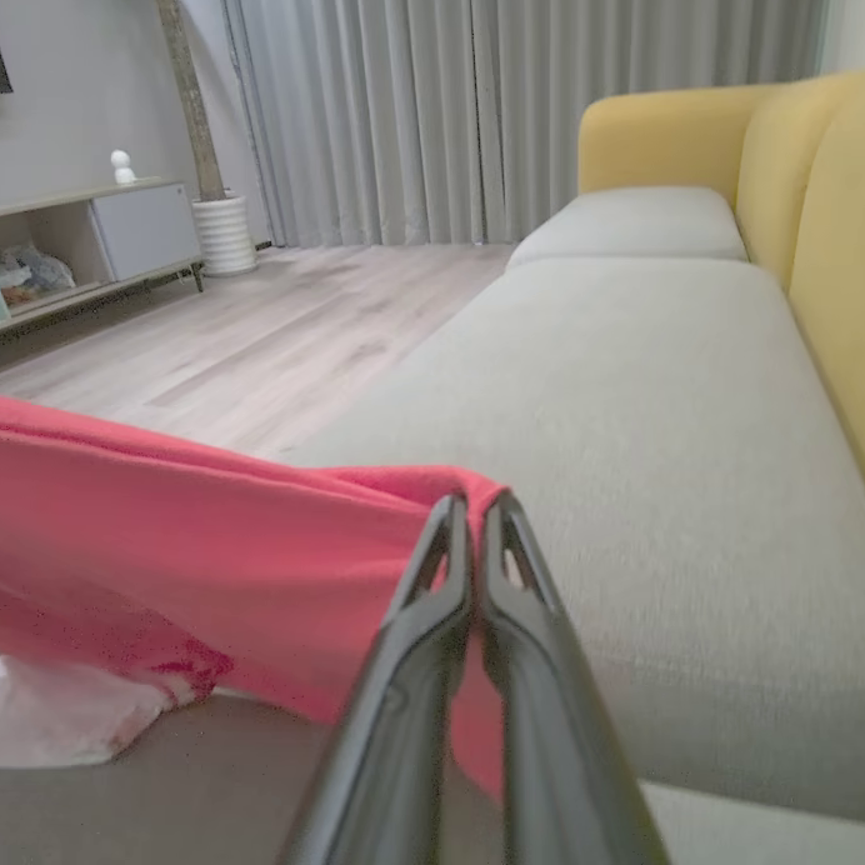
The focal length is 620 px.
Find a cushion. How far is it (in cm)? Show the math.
Pixel: (618, 235)
Edges: (539, 228), (735, 221)
Apparent size = sqrt((735 - 539)^2 + (228 - 221)^2) = 196 px
Actual size ≈ 51.1 cm
Distance = focal length * actual size / apparent size = 620 * 51.1 / 196 = 161.6 cm
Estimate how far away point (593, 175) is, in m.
2.332
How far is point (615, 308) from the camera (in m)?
0.905
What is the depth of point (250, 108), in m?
3.418
